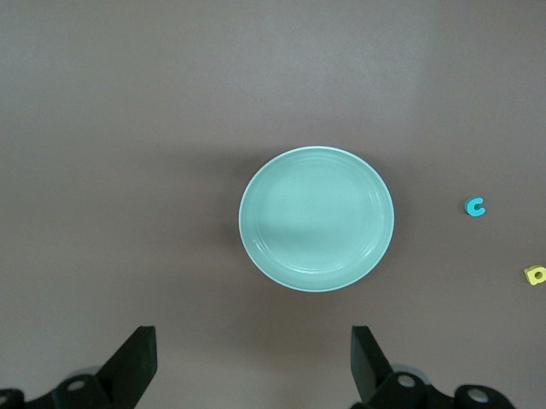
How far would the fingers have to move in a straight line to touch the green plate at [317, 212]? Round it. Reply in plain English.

The gap is 29 cm.

